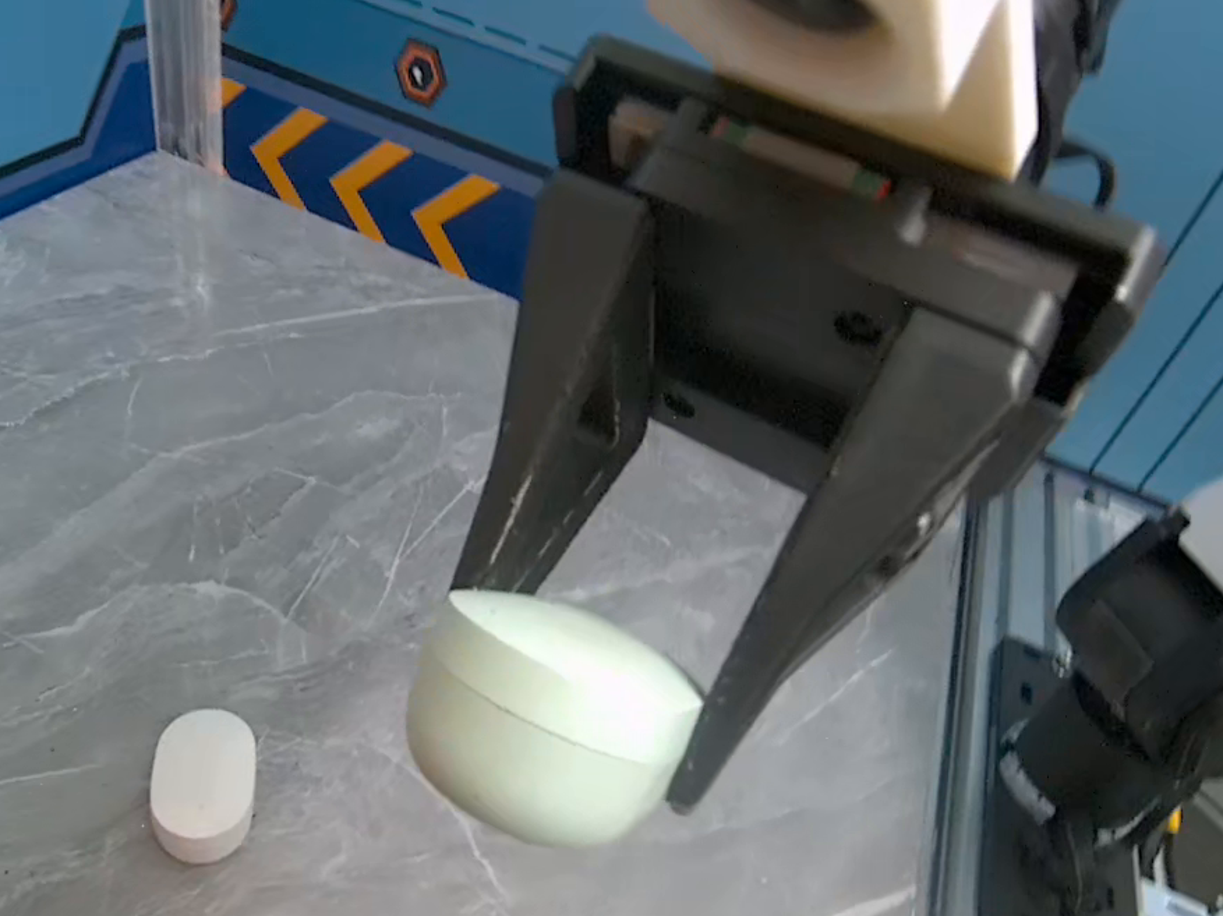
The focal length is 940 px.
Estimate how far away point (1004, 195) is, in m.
0.14
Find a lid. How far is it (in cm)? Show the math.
Location: (554, 665)
Opposite edges: (444, 610), (691, 730)
Size in pixels = sqrt((691 - 444)**2 + (730 - 610)**2) = 275 px
Actual size ~ 3.9 cm
Distance = focal length * actual size / size in pixels = 940 * 3.9 / 275 = 13.3 cm
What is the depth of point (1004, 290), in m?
0.14
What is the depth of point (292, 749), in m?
0.43
